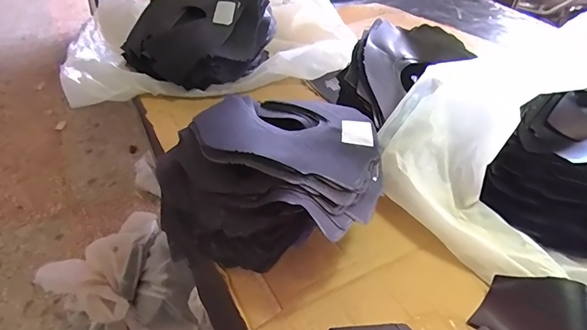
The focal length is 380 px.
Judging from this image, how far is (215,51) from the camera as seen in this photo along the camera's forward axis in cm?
60.0

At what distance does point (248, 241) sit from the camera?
14.63 inches

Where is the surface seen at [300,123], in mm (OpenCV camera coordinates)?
(8, -45, 422)

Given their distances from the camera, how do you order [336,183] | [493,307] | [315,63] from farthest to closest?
[315,63], [493,307], [336,183]

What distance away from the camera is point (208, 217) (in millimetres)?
382

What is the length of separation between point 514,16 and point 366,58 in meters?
0.813

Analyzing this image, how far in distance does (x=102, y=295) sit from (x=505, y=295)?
1006 mm

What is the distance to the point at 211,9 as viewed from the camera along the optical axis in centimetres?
62.3

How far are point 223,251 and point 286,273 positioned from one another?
68mm

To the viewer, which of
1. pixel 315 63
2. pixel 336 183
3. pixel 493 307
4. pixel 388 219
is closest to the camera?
pixel 336 183

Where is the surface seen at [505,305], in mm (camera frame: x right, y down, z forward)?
(205, 136, 369)

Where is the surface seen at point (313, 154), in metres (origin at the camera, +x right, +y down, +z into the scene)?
(0.019, -0.010, 0.361)

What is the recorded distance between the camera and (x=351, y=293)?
385 mm

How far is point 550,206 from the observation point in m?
0.414

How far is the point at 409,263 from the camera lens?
1.369 ft

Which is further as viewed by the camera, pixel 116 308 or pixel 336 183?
pixel 116 308

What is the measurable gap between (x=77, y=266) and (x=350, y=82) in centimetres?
93.7

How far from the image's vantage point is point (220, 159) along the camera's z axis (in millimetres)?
357

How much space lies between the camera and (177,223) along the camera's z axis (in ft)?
1.398

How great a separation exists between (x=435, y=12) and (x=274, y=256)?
0.968 m

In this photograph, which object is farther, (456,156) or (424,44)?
(424,44)

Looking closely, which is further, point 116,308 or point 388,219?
point 116,308

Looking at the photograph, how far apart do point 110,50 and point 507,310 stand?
0.815 metres
